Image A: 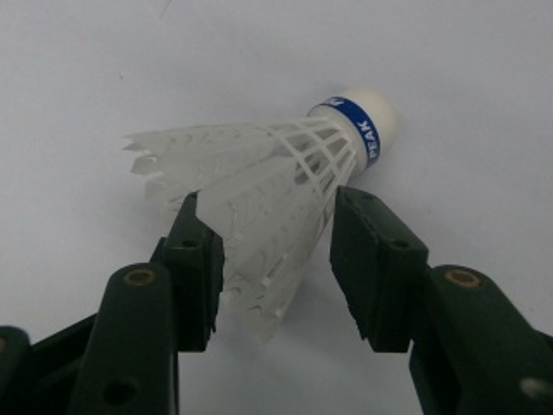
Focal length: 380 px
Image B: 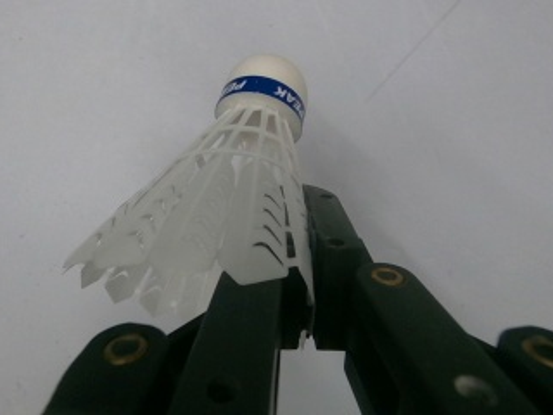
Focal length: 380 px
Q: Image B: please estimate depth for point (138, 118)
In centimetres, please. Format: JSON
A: {"result_cm": 17.4}
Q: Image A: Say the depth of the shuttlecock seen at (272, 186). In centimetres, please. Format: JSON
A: {"result_cm": 8.8}
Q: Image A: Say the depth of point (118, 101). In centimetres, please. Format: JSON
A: {"result_cm": 13.9}
